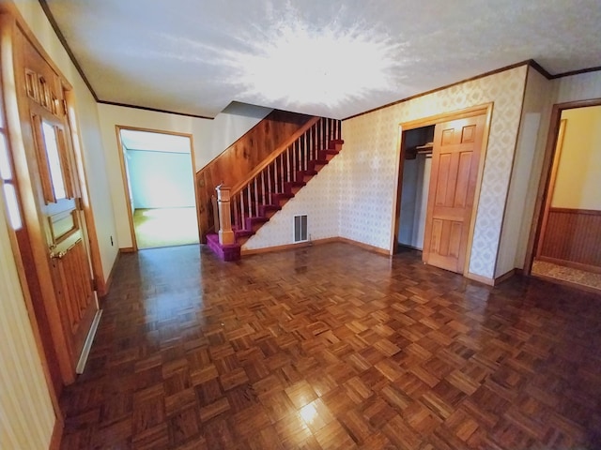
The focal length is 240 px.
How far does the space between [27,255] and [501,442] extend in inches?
103

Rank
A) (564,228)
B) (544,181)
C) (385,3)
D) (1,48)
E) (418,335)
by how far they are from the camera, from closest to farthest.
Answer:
(1,48)
(385,3)
(418,335)
(544,181)
(564,228)

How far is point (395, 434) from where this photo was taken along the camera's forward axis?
121 centimetres

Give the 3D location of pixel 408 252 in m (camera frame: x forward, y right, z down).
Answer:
(4.20, 1.87, 0.48)

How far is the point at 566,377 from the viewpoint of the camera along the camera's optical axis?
5.14 ft

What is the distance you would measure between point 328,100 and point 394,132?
3.77ft

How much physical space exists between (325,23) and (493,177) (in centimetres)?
243

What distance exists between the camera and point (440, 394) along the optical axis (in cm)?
144

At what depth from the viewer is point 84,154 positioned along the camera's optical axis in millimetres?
2482

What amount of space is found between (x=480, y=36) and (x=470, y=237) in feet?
6.89

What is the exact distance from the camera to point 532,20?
1.77 m

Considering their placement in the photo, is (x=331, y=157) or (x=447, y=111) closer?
(x=447, y=111)

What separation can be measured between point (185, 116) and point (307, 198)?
2.63 metres

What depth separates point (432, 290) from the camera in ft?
9.13

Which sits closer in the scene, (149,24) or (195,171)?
(149,24)

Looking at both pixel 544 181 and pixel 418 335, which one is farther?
pixel 544 181

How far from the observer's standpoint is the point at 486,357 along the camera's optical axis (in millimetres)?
1740

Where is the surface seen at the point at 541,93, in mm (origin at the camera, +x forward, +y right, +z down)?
(2676, 2667, -1461)

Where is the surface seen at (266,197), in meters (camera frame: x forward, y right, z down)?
(4.37, -0.62, -0.50)

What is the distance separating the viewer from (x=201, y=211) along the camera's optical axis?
15.4ft

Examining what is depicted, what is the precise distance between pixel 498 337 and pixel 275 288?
2097mm

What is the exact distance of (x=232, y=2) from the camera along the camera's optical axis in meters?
1.61

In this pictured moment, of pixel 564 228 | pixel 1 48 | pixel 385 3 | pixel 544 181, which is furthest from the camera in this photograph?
pixel 564 228
